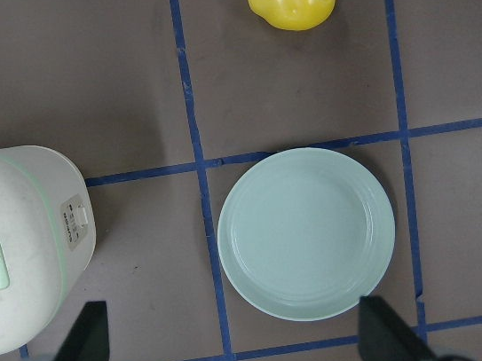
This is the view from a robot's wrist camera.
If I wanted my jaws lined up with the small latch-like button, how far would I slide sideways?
About 5.1 inches to the left.
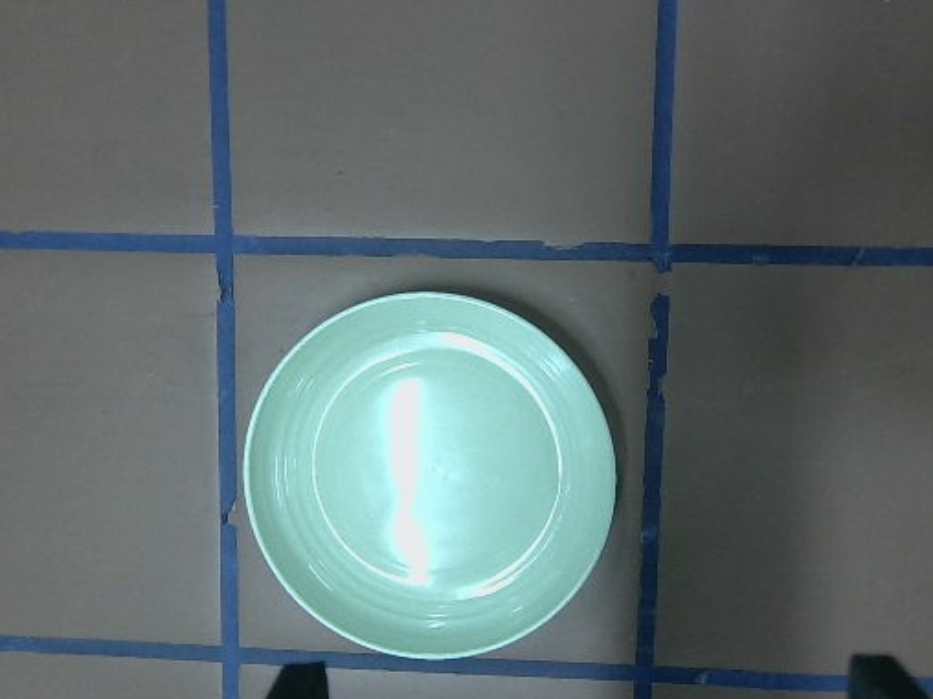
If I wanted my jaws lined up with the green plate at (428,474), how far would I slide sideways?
About 2.4 inches to the left.
